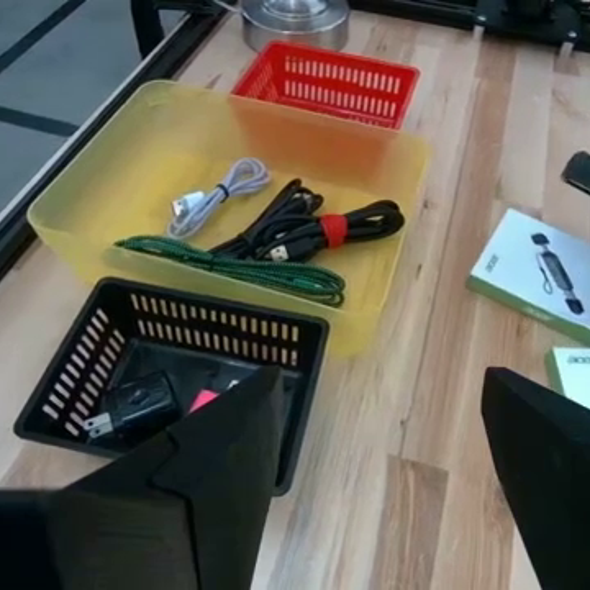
- Determine if the end effector, advanced 10 cm along its pointing direction, would still be short of the black basket at <143, 322>.
- Yes
- What's the depth to the yellow bin at <161, 154>?
- 48.3 cm
- Tell me the horizontal and vertical moves to align the end effector with the yellow bin at <161, 154>.
- 17.3 cm to the left; 1.5 cm up
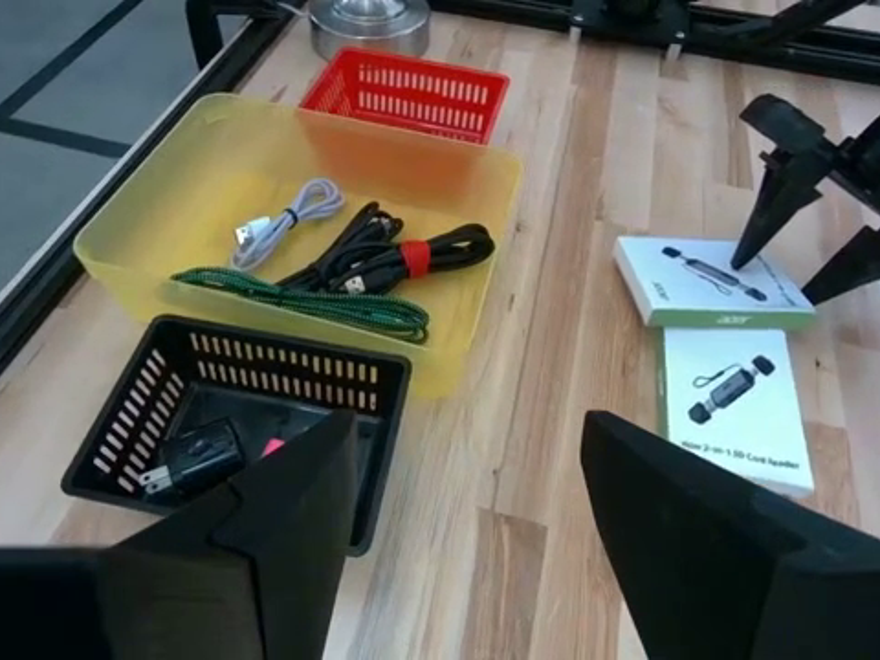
- Determine if the end effector, advanced 26 cm along its pointing direction, would still be short of the yellow bin at <226, 171>.
- Yes
- What's the depth to the black basket at <209, 373>?
- 36.6 cm
- Tell me the horizontal and vertical moves to align the end effector with the yellow bin at <226, 171>.
- 17.0 cm to the left; 1.6 cm up
